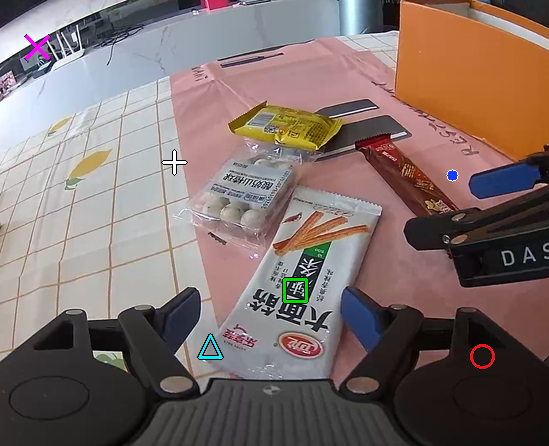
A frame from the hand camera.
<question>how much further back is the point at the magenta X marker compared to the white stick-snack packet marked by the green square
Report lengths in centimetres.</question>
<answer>104.9</answer>
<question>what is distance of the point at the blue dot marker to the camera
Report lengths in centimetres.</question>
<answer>23.1</answer>
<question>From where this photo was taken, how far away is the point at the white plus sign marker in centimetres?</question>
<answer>28.3</answer>
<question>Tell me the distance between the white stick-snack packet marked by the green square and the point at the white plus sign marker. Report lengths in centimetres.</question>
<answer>18.0</answer>
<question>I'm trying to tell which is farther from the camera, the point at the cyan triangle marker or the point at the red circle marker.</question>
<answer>point at the cyan triangle marker</answer>
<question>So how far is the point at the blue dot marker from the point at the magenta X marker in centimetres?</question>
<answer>203.5</answer>
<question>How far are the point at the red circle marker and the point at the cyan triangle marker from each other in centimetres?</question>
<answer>13.0</answer>
